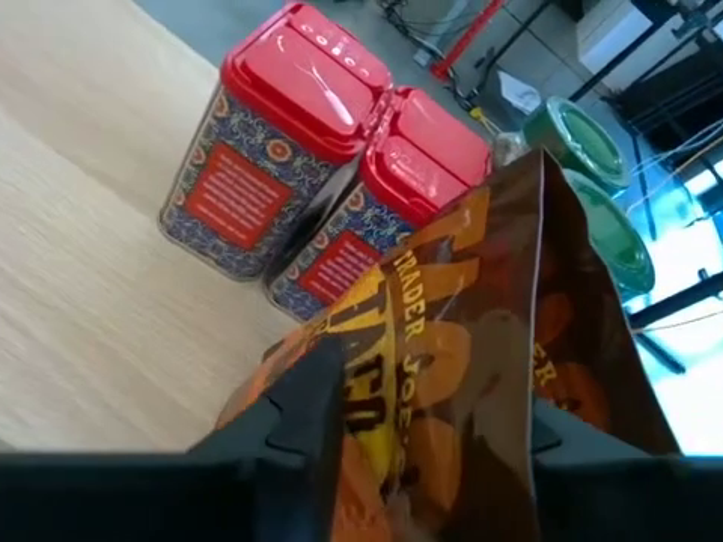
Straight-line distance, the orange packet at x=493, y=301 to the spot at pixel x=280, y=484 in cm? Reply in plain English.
Measured point to point, the orange packet at x=493, y=301 and the spot at pixel x=280, y=484 are 5 centimetres apart.

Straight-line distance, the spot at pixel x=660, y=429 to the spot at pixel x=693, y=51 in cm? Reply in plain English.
Measured point to point, the spot at pixel x=660, y=429 and the spot at pixel x=693, y=51 are 454 centimetres apart.

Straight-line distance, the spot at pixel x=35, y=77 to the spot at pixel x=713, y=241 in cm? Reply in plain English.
Measured point to point, the spot at pixel x=35, y=77 and the spot at pixel x=713, y=241 are 435 centimetres apart.

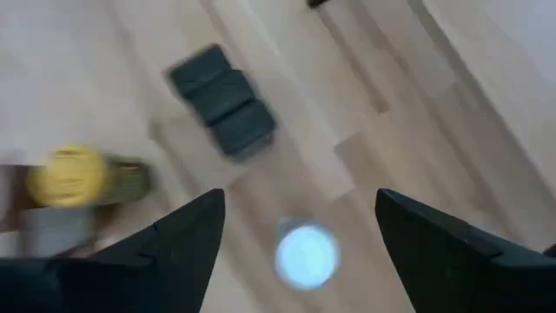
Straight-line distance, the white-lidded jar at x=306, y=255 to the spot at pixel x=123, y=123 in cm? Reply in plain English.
Measured point to point, the white-lidded jar at x=306, y=255 and the spot at pixel x=123, y=123 are 25 centimetres apart.

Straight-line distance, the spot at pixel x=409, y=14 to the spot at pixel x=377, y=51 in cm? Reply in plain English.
Measured point to point, the spot at pixel x=409, y=14 and the spot at pixel x=377, y=51 are 7 centimetres apart.

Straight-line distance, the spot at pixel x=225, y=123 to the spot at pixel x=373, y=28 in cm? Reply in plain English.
Measured point to point, the spot at pixel x=225, y=123 and the spot at pixel x=373, y=28 are 23 centimetres apart.

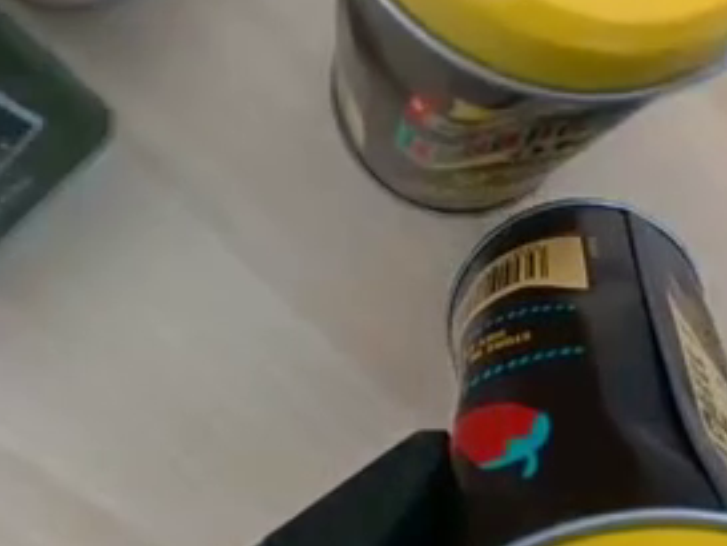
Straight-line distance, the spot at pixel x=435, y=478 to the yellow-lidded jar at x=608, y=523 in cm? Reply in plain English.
Measured point to point, the spot at pixel x=435, y=478 and the yellow-lidded jar at x=608, y=523 are 3 centimetres apart.

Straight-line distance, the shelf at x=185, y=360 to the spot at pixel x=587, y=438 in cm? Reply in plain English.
Measured point to point, the shelf at x=185, y=360 and the spot at pixel x=587, y=438 are 11 centimetres apart.

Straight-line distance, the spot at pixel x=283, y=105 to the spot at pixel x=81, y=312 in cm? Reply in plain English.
Measured point to point, the spot at pixel x=283, y=105 and the spot at pixel x=81, y=312 are 5 centimetres apart.

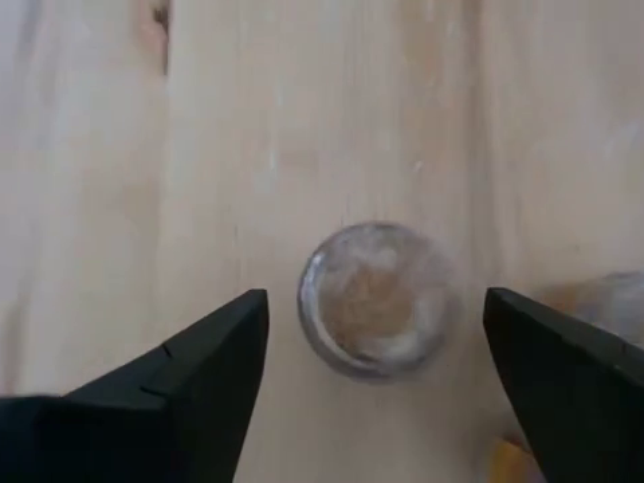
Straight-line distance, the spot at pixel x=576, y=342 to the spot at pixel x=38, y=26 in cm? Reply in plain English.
Measured point to point, the spot at pixel x=576, y=342 and the spot at pixel x=38, y=26 are 22 centimetres apart.

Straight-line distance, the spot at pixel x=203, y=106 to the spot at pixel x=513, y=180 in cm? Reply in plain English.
Measured point to point, the spot at pixel x=203, y=106 and the spot at pixel x=513, y=180 are 12 centimetres apart.

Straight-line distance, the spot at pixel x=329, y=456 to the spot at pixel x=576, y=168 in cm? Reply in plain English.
Measured point to point, the spot at pixel x=329, y=456 and the spot at pixel x=576, y=168 are 14 centimetres apart.

